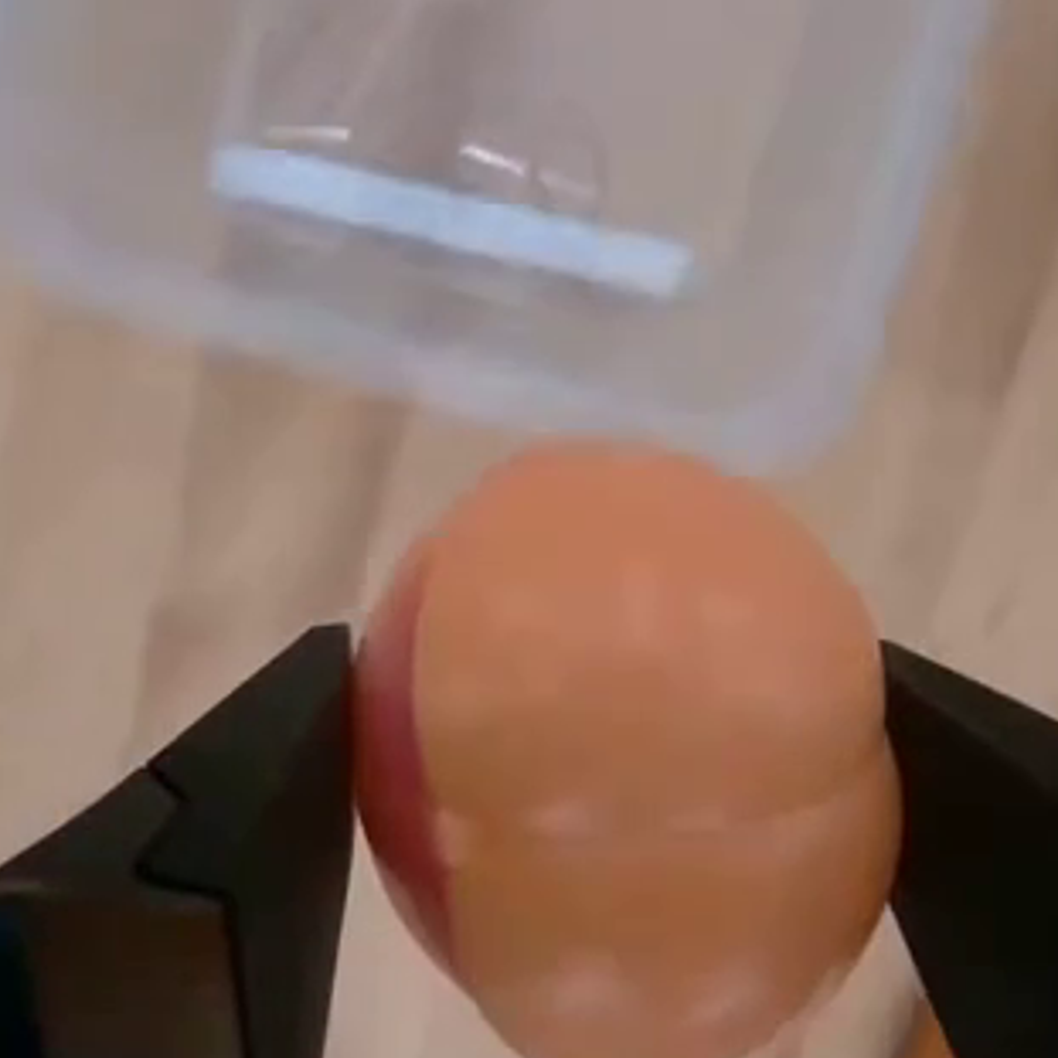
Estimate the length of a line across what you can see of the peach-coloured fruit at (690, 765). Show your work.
True size ≈ 4.4 cm
Opposite edges: (358, 765), (893, 765)
Size in the image = 893 - 358 = 535 px
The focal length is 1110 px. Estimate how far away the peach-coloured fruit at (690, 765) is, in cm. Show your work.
Distance = focal length · true size / size in the image = 1110 · 4.4 / 535 = 9.1 cm
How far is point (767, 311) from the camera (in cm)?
25.5
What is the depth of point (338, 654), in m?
0.100
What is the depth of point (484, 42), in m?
0.252
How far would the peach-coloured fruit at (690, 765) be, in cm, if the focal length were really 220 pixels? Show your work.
Distance = focal length · true size / size in the image = 220 · 4.4 / 535 = 1.8 cm
